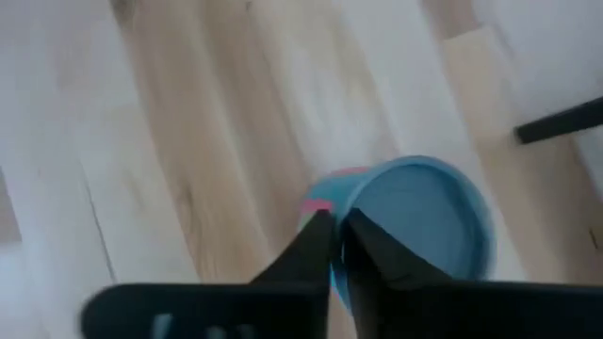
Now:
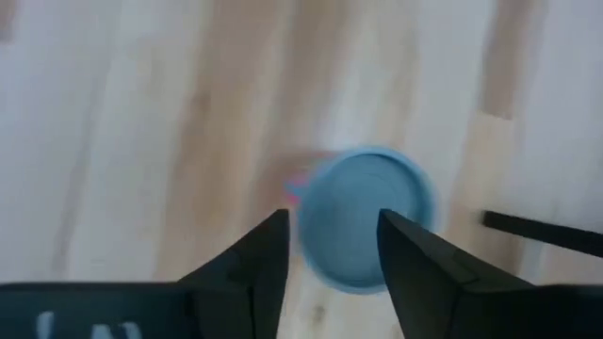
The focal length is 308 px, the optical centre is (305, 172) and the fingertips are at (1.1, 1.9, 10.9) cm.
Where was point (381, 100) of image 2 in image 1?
[343, 95]
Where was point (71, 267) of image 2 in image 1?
out of view
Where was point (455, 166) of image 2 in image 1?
[454, 111]
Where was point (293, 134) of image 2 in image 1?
[280, 170]
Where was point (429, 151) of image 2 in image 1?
[418, 111]
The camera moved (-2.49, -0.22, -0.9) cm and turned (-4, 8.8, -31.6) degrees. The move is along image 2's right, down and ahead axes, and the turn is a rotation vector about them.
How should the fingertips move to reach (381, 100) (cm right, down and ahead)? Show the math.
Match in image 1: (343, 95)
Lens distortion: small
Without the rotation = (343, 95) rotated by (4, -8.8, 31.6) degrees = (339, 93)
Disparity in x = 339 − 381 = -42 px
Pixels from centre = 339 − 305 = 34 px
Depth = (focal length × move right − pixels from centre × move ahead) ÷ disparity = (308 × (-2.49) − 34 × (-0.9)) ÷ (-42) = (-766.92 − (-30.6)) ÷ (-42) = -736.32 ÷ (-42) = 17.5 cm
Right of the camera = (x − centre x) × depth ÷ focal length = (381 − 305) × 17.5 ÷ 308 = 4.3 cm
Down from the camera = (y − centre y) × depth ÷ focal length = (100 − 172) × 17.5 ÷ 308 = -4.1 cm
From the fingertips = (right, down, depth) − fingertips = (4.3, -4.1, 17.5) − (1.1, 1.9, 10.9) = (3.2, -6.0, 6.6) cm
Between the fingers? no
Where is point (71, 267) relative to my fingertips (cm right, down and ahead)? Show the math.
Match in image 1: out of view, so can't triangulate
Depth by eye ≈ 15.0 cm
Right of the camera ≈ -11.6 cm
Down from the camera ≈ 4.7 cm
From the fingertips = (right, down, depth) − fingertips = (-11.6, 4.7, 15.0) − (1.1, 1.9, 10.9) = (-12.7, 2.8, 4.1) cm
Between the fingers? no
